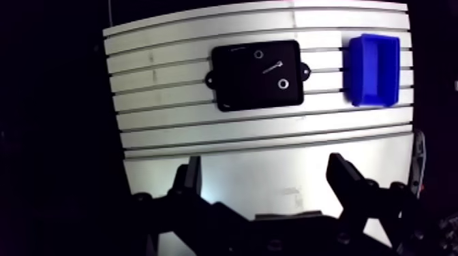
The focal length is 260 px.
Distance of the black tray from the lens?

Approx. 59.4 centimeters.

Distance of the blue bin from the lens?

Approx. 53.3 centimeters.

Distance of the table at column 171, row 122 from the lens?

Approx. 63.9 centimeters.

Distance of the washer from the lens?

Approx. 58.2 centimeters.

The black tray less wide than 7 centimeters? True or false?

False.

What is the true 3D distance from the washer at column 283, row 85 to the blue bin at column 355, row 71?

Approx. 17.7 centimeters.

Could you tell me how far apart the table and the black tray at column 238, row 92 really are?

Approx. 18.2 centimeters.

